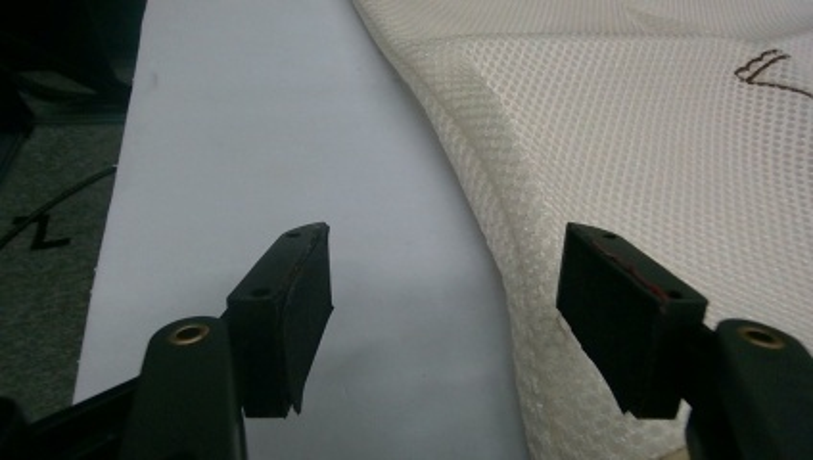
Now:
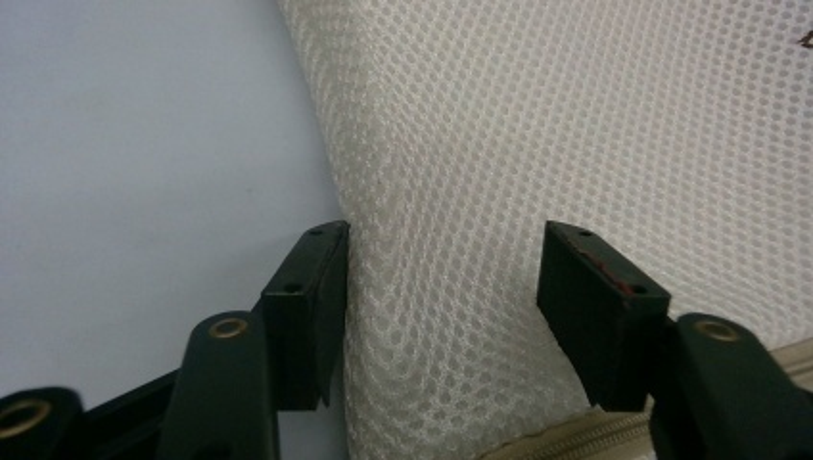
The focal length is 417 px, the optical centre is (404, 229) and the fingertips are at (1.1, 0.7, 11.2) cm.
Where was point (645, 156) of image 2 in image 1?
[711, 217]
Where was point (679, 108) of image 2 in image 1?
[734, 184]
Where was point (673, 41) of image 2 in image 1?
[727, 134]
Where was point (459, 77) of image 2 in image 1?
[571, 157]
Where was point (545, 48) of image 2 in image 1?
[632, 139]
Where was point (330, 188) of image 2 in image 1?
[482, 241]
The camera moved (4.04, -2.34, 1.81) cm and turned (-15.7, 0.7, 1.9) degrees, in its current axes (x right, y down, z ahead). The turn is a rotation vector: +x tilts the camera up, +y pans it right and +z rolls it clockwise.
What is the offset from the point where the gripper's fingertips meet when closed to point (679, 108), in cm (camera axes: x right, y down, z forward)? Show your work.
In image 1: (734, 184)
Lens distortion: small
Corrected for the turn = (734, 184) rotated by (15.7, -0.7, -1.9) degrees = (746, 51)
Disparity in x = 746 − 679 = 67 px
Pixels from centre = 746 − 404 = 342 px
Depth = (focal length × move right − pixels from centre × move ahead) ÷ disparity = (417 × 4.04 − 342 × 1.81) ÷ 67 = (1684.68 − 619.02) ÷ 67 = 1065.66 ÷ 67 = 15.9 cm
Right of the camera ≈ 10.7 cm
Down from the camera ≈ -4.6 cm
From the fingertips = (right, down, depth) − fingertips = (10.7, -4.6, 15.9) − (1.1, 0.7, 11.2) = (9.6, -5.3, 4.7) cm
Is that point where the fingertips would close? no
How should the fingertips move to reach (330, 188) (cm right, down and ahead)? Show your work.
In image 1: (482, 241)
Lens distortion: small
Corrected for the turn = (482, 241) rotated by (15.7, -0.7, -1.9) degrees = (477, 122)
Disparity in x = 477 − 330 = 147 px
Pixels from centre = 477 − 404 = 73 px
Depth = (focal length × move right − pixels from centre × move ahead) ÷ disparity = (417 × 4.04 − 73 × 1.81) ÷ 147 = (1684.68 − 132.13) ÷ 147 = 1552.55 ÷ 147 = 10.6 cm
Right of the camera = (x − centre x) × depth ÷ focal length = (330 − 404) × 10.6 ÷ 417 = -1.9 cm
Down from the camera = (y − centre y) × depth ÷ focal length = (188 − 229) × 10.6 ÷ 417 = -1.0 cm
From the fingertips = (right, down, depth) − fingertips = (-1.9, -1.0, 10.6) − (1.1, 0.7, 11.2) = (-3.0, -1.7, -0.6) cm
Is that point where the fingertips would close? no
